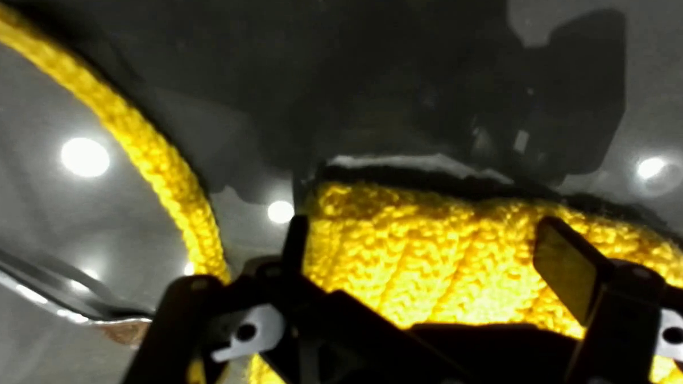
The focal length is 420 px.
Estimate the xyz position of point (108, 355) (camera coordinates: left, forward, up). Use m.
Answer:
(0.113, 0.206, -0.080)

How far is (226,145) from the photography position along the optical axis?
0.482ft

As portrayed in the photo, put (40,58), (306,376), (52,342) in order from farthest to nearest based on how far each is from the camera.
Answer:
(52,342) → (40,58) → (306,376)

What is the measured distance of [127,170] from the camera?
0.491 ft

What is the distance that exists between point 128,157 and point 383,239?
0.094 m

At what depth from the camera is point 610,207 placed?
172 mm

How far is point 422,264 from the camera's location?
0.509 feet

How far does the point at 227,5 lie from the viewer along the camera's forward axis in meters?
0.122

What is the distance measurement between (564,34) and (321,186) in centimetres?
9.4

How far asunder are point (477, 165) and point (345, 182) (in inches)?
2.00

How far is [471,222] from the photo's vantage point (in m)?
0.153

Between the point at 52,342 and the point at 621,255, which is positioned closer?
the point at 621,255

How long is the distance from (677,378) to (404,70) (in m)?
0.182

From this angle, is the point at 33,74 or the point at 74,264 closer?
the point at 33,74

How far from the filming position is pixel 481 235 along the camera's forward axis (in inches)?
6.06

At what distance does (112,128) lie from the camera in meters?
0.135

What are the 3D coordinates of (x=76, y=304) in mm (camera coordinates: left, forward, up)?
(115, 184, -49)

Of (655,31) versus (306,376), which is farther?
(655,31)

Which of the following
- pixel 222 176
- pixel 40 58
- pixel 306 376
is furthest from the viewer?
pixel 222 176

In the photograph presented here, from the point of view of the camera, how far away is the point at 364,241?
0.148m

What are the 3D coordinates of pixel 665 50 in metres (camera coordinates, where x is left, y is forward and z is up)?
(-0.108, 0.137, 0.047)

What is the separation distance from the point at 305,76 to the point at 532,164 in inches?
3.62

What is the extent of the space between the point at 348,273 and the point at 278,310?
0.176 feet
